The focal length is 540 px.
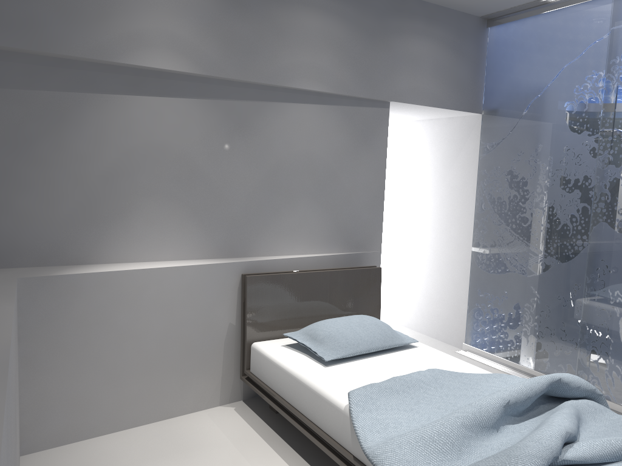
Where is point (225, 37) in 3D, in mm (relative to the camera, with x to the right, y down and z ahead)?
(-505, -1151, 3166)

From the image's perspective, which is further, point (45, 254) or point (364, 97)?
point (364, 97)

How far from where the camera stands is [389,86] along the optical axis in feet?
12.7

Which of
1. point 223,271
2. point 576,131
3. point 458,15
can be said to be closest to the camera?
point 223,271

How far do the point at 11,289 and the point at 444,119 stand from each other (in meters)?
3.70

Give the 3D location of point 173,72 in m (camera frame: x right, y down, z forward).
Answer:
(-0.79, -0.92, 3.10)

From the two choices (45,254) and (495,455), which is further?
(45,254)

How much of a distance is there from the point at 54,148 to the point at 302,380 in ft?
5.81

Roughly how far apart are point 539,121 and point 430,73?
862 millimetres

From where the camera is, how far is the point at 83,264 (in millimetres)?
2980

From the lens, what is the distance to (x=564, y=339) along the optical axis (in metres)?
3.79

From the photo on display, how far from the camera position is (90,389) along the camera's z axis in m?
2.84

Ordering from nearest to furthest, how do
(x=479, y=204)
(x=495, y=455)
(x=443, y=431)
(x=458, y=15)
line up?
(x=495, y=455) → (x=443, y=431) → (x=458, y=15) → (x=479, y=204)

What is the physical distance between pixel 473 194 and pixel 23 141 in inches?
131

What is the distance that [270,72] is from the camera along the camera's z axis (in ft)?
11.0

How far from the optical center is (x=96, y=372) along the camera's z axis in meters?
2.85

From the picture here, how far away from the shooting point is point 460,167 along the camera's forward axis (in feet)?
15.2

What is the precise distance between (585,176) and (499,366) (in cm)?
160

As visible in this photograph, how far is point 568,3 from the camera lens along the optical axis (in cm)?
371

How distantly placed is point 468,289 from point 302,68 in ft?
7.73

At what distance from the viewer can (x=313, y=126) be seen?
3621 millimetres

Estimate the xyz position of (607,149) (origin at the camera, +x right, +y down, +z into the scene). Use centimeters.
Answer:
(191, -54, 348)

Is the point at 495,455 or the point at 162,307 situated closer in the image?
the point at 495,455
